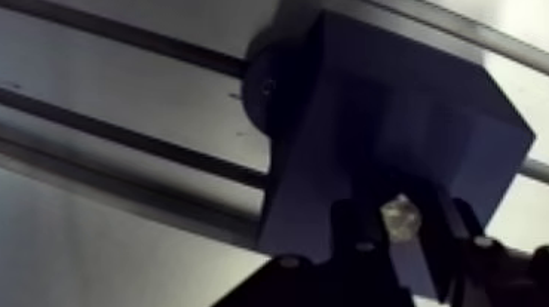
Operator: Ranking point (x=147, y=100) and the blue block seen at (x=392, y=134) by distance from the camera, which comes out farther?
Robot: point (x=147, y=100)
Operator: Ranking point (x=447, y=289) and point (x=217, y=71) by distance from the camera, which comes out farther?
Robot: point (x=217, y=71)
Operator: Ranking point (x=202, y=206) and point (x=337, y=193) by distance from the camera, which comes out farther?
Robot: point (x=202, y=206)
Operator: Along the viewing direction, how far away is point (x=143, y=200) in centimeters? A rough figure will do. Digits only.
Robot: 27
